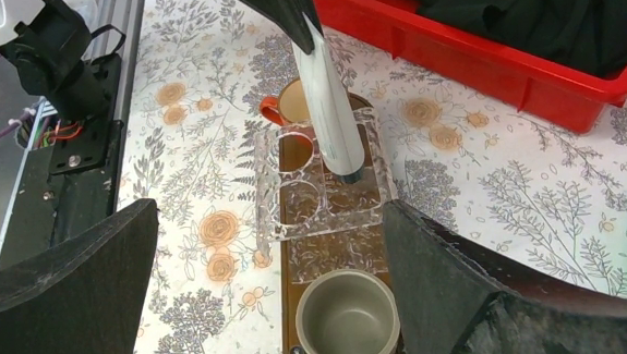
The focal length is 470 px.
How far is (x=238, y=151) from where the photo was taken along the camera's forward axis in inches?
19.96

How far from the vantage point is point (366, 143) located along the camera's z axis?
13.96 inches

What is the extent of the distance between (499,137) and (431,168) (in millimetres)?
73

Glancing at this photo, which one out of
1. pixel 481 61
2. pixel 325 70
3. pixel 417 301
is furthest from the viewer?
pixel 481 61

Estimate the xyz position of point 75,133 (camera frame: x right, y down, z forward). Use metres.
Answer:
(-0.290, -0.053, 0.548)

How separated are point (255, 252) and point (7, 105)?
45.2 cm

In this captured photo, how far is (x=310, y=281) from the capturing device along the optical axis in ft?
1.257

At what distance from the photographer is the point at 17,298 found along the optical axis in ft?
0.230

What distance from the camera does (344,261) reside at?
0.385 m

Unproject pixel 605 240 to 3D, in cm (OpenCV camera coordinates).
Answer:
(23.1, 5.0, 39.7)

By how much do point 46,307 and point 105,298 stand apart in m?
0.027

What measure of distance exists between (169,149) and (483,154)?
0.330 metres

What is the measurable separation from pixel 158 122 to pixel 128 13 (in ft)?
0.835

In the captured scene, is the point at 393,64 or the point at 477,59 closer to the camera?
the point at 477,59

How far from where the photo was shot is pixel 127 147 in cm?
53.7

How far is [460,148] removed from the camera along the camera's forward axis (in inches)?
18.34

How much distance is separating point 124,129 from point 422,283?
0.519m

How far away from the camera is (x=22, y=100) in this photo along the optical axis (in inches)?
24.33

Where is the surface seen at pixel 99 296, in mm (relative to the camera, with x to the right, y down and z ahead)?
(-46, 26, 99)

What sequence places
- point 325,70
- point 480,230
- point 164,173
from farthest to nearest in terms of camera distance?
1. point 164,173
2. point 480,230
3. point 325,70

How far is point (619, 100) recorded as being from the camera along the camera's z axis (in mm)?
383

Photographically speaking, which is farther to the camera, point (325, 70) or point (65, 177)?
point (65, 177)

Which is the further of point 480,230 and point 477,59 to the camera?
point 477,59
